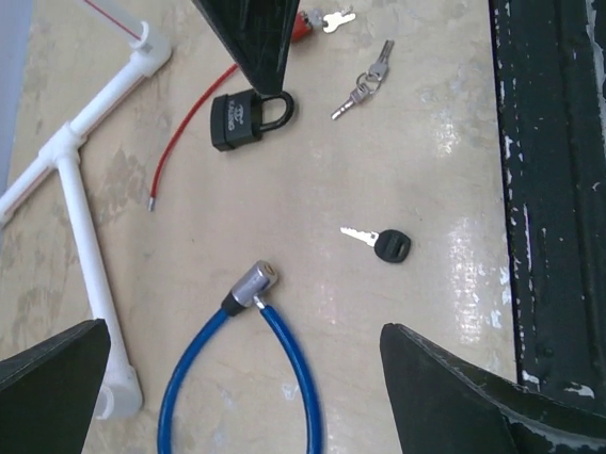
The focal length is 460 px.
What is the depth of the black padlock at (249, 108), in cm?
47.8
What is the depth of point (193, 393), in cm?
46.0
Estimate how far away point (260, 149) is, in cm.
46.9
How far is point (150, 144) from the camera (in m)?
0.56
